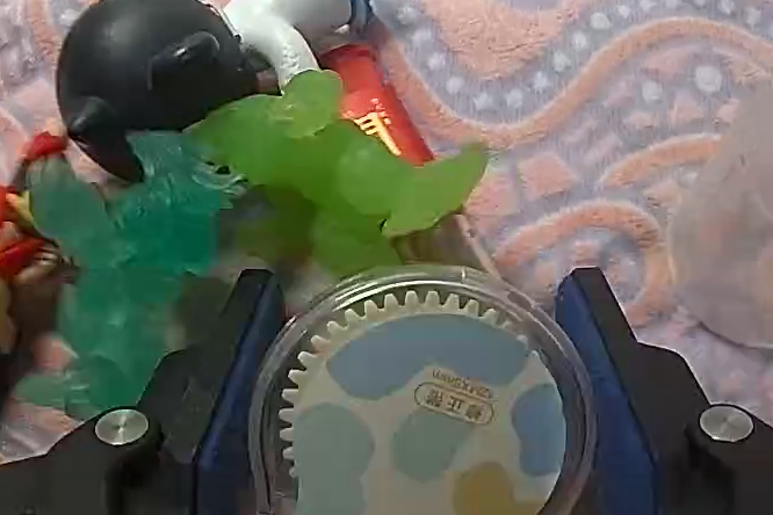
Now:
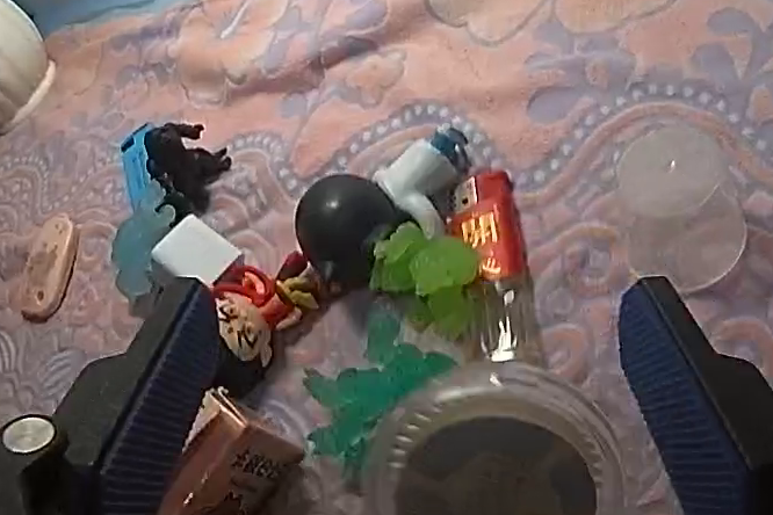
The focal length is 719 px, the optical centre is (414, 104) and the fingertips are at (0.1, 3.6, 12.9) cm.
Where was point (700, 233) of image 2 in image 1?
out of view
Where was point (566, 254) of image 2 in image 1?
[571, 249]
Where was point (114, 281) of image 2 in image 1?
out of view
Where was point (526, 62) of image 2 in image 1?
out of view
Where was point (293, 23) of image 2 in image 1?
out of view
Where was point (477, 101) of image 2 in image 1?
out of view
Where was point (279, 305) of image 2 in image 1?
[16, 241]
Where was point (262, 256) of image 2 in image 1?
[13, 152]
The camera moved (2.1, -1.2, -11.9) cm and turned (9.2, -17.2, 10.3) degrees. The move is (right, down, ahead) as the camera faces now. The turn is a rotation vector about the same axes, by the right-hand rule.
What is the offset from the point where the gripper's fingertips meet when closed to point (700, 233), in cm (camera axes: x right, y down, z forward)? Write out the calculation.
Match in image 1: out of view, so can't triangulate
Estimated depth ≈ 19.8 cm
Right of the camera ≈ 8.5 cm
Down from the camera ≈ 3.8 cm
Offset = (right, down, depth) - fingertips = (8.5, 3.8, 19.8) - (0.1, 3.6, 12.9) = (8.4, 0.2, 6.9) cm
Between the fingers? no
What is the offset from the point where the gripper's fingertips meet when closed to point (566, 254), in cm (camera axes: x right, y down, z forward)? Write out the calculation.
Match in image 1: (571, 249)
Lens distortion: small
With the camera's turn undone = (571, 249) rotated by (-9.2, 17.2, -10.3) degrees = (876, 344)
Shift in x = 876 - 566 = 310 px
Pixels from centre = 876 - 414 = 462 px
Depth = (focal length · move right - pixels from centre · move ahead) / shift = (719 · 2.1 - 462 · (-11.9)) / 310 = (1509.9 - (-5497.8)) / 310 = 7007.7 / 310 = 22.6 cm
Right of the camera ≈ 5.0 cm
Down from the camera ≈ 4.9 cm
Offset = (right, down, depth) - fingertips = (5.0, 4.9, 22.6) - (0.1, 3.6, 12.9) = (4.9, 1.3, 9.7) cm
Between the fingers? no
